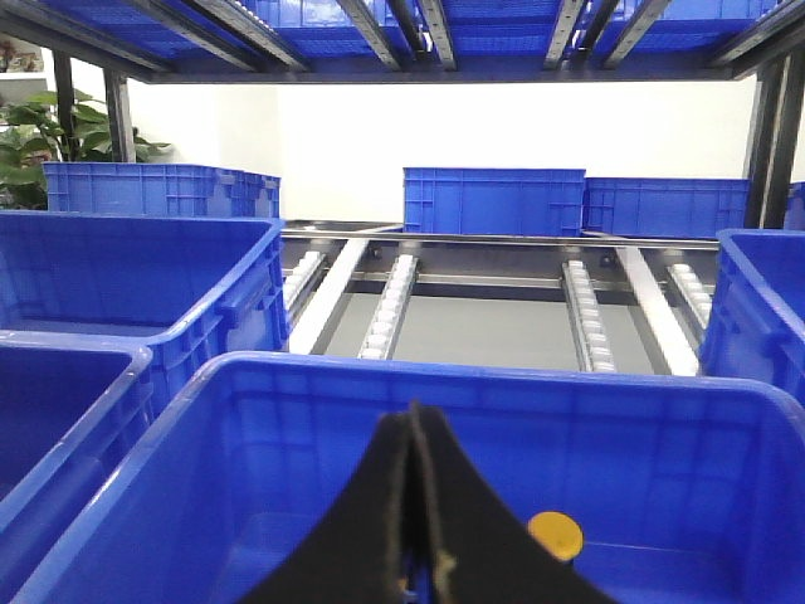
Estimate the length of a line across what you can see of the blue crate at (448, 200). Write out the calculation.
Real size ~ 42.1 cm
Opposite edges: (405, 200), (581, 203)
Size in pixels = sqrt((581 - 405)**2 + (203 - 200)**2) = 176 px
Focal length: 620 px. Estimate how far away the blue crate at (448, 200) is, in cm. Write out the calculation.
Distance = focal length * real size / size in pixels = 620 * 42.1 / 176 = 148.3 cm
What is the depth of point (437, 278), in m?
1.157
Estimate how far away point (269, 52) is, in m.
1.996
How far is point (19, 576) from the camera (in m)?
0.349
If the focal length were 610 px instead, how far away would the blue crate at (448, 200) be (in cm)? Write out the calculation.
Distance = focal length * real size / size in pixels = 610 * 42.1 / 176 = 145.9 cm
